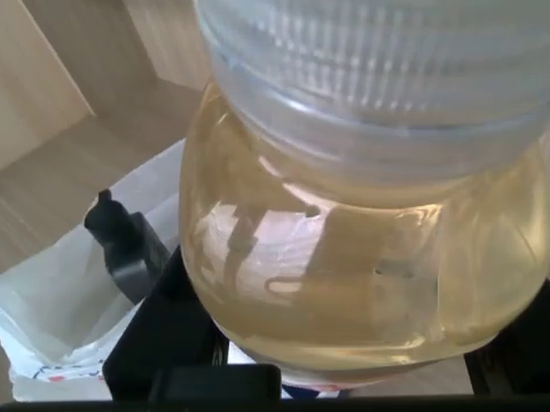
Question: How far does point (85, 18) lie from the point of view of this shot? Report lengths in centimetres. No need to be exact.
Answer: 61 cm

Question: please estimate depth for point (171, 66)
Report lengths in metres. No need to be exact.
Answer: 0.68 m

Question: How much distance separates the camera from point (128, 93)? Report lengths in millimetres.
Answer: 707 mm

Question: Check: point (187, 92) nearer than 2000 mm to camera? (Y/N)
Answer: Y

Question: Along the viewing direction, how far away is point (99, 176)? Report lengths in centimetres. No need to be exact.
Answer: 56 cm

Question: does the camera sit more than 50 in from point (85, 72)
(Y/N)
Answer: N

